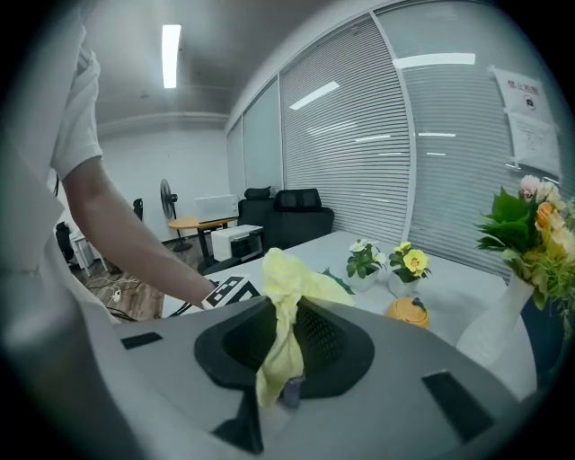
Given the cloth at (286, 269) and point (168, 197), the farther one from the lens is point (168, 197).
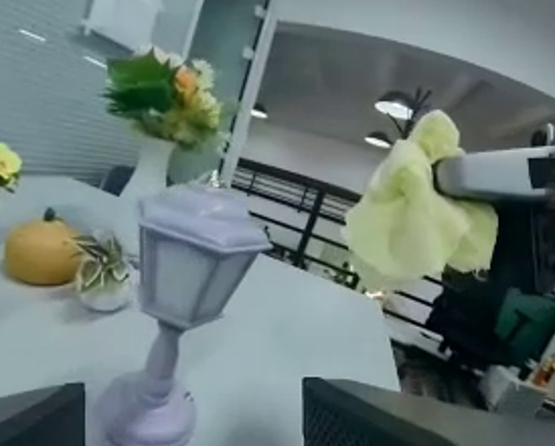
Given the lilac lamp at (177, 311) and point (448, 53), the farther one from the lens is point (448, 53).
